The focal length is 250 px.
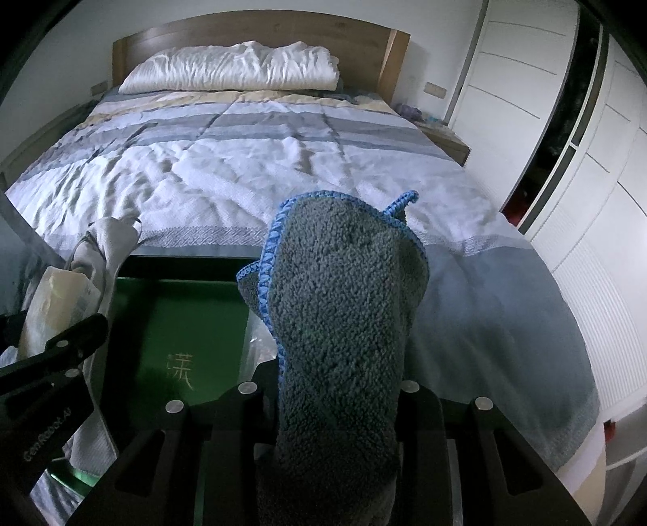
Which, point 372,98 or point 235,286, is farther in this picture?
point 372,98

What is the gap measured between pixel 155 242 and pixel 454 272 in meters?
0.358

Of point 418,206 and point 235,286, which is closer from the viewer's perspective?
point 235,286

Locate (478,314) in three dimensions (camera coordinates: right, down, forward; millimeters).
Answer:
(173, 42, 245)

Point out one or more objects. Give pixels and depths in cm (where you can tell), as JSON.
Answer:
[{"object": "wooden headboard", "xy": [259, 34]}, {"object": "fluffy grey towel", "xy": [343, 315], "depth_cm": 7.1}]

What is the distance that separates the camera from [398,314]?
77 millimetres

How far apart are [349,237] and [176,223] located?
0.263 meters

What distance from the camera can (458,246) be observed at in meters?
0.324

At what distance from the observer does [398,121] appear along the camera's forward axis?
30.19 inches

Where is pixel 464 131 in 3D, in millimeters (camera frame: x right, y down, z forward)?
(930, -989, 1283)

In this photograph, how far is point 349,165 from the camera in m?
0.421

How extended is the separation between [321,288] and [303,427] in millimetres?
41

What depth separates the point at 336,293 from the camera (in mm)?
73

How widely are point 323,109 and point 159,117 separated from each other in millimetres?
571

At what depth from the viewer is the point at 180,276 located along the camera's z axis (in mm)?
210

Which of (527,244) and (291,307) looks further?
(527,244)

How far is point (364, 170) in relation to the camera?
41.8 centimetres

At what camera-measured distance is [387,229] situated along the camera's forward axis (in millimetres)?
88
